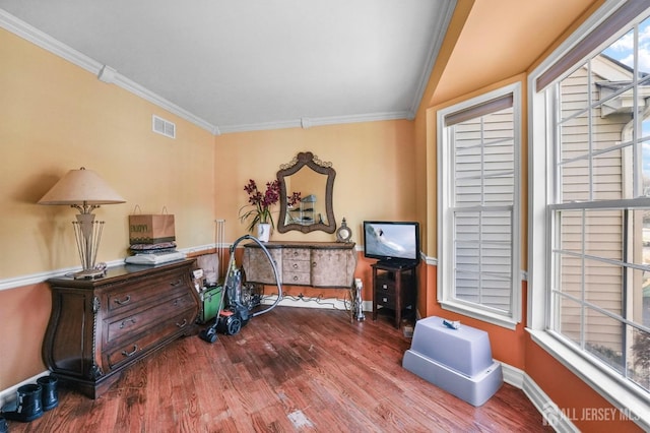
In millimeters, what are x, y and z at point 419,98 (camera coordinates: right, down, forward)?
(1075, -1339, 2891)

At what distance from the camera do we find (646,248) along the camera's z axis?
47.9 inches

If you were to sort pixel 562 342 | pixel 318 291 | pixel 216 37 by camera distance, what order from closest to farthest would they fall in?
pixel 562 342, pixel 216 37, pixel 318 291

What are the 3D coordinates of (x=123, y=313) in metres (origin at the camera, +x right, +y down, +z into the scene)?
(-1.61, 0.78, 2.04)

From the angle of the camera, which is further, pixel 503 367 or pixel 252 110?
pixel 252 110

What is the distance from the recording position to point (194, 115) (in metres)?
3.55

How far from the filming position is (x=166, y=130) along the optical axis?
315 centimetres

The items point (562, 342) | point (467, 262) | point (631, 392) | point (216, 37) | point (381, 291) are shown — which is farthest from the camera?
point (381, 291)

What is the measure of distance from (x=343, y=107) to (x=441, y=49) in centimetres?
149

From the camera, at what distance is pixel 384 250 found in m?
3.24

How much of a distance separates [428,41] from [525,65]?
0.72 metres

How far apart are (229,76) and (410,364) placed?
3.16 m

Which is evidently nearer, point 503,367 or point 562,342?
point 562,342

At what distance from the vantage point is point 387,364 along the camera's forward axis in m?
2.24

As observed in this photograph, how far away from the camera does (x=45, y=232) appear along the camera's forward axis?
79.3 inches

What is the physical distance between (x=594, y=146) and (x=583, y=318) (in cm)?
102

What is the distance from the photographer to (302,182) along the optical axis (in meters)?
3.77

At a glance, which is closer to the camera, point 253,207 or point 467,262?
point 467,262

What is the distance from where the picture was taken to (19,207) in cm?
188

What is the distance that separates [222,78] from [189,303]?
237 centimetres

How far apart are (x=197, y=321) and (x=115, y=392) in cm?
118

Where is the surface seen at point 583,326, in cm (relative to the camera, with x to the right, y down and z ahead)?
(155, 66, 153)

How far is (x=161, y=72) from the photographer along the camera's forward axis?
2514 mm
